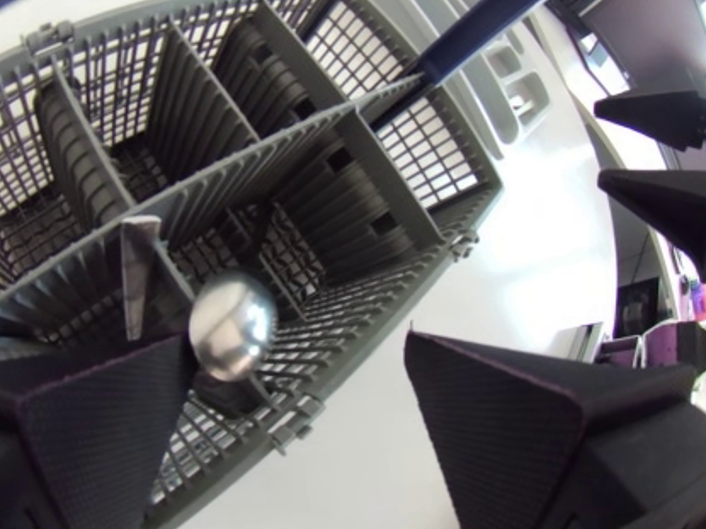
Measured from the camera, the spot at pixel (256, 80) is 16.4cm away.
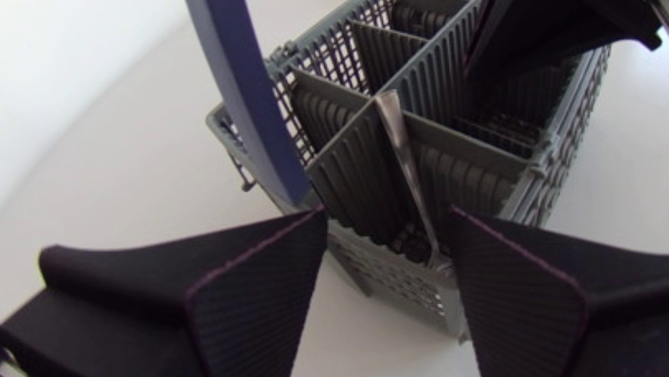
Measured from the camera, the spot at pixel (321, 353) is 22.0cm away.
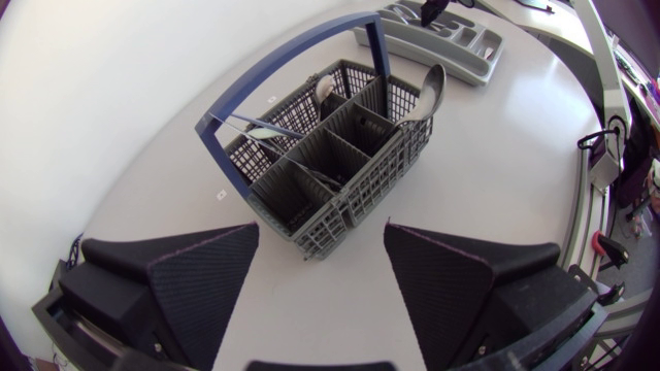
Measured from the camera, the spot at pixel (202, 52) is 54.8cm away.
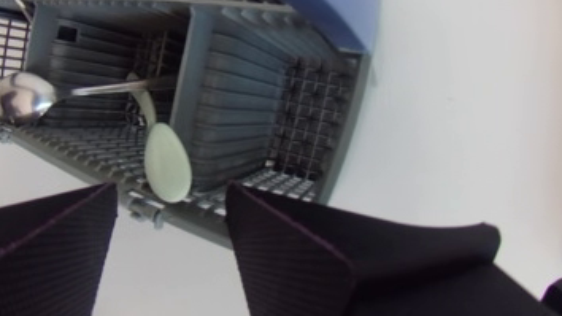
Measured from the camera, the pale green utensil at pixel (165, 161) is 11.6cm away.
